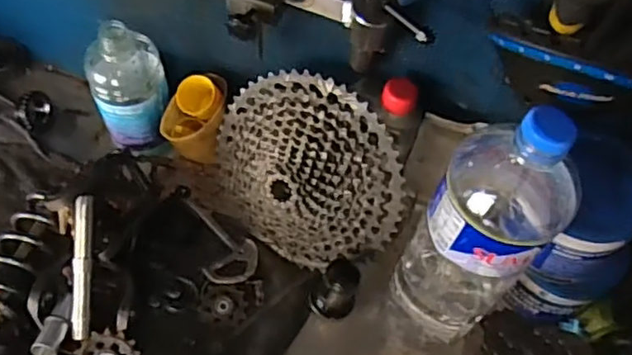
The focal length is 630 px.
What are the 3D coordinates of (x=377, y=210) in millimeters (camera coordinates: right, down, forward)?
(55, 30, 574)

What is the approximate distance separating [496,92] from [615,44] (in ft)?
0.511

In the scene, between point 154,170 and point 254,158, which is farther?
point 154,170

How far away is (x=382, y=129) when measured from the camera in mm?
550

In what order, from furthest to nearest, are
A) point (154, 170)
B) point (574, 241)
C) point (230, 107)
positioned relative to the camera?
point (154, 170), point (230, 107), point (574, 241)

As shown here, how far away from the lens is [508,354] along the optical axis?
0.618 m

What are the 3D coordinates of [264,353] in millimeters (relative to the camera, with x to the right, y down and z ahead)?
(-49, 167, 604)

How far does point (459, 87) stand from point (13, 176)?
47.6 centimetres

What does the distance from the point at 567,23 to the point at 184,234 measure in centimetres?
42.8

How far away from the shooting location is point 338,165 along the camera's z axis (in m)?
0.563

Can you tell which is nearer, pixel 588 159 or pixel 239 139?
pixel 588 159

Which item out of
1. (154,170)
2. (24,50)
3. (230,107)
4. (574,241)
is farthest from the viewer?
(24,50)

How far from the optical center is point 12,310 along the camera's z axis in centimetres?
57.1

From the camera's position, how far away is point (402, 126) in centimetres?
55.5

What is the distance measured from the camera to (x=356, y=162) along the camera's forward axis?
1.841 ft

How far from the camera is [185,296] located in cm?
61.5

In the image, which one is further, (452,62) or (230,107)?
(230,107)

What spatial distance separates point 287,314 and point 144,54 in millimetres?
292

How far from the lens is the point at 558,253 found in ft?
1.729

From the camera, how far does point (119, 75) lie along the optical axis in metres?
0.601

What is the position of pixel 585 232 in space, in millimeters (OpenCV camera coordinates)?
(209, 42, 497)

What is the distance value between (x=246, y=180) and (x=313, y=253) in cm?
9.7

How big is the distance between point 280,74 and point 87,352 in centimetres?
30.3
